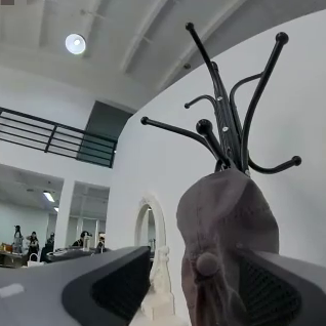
<question>what is distance of the spot at [272, 191] to the camera
I need it in cm.</question>
<answer>43 centimeters.</answer>
<question>camera to the spot at [245, 68] longer than camera to the spot at [116, 41]?</question>
<answer>No.</answer>
<question>Find the real distance, not the image one, between the spot at [140, 150] and the spot at [78, 124]. I need it in cm.</question>
<answer>297 centimeters.</answer>
<question>what is distance of the spot at [140, 150] to the camera
I need it in cm.</question>
<answer>200 centimeters.</answer>
